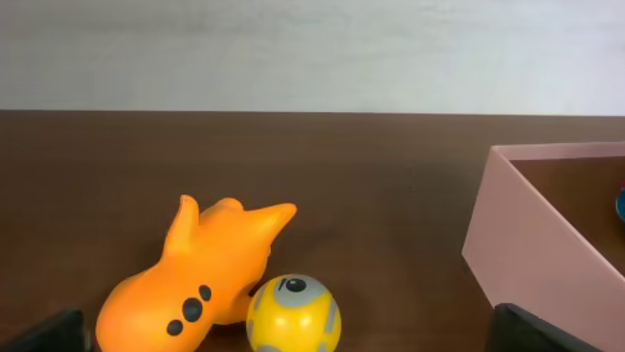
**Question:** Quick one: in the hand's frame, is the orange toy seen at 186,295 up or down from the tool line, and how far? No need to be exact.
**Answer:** Down by 10 centimeters

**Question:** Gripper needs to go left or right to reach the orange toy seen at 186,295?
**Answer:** Left

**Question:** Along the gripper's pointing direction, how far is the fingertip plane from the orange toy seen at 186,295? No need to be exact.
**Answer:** 12 centimeters

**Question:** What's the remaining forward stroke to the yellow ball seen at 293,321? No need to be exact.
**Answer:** 10 centimeters

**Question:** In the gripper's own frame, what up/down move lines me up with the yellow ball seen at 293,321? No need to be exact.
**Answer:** Down by 10 centimeters

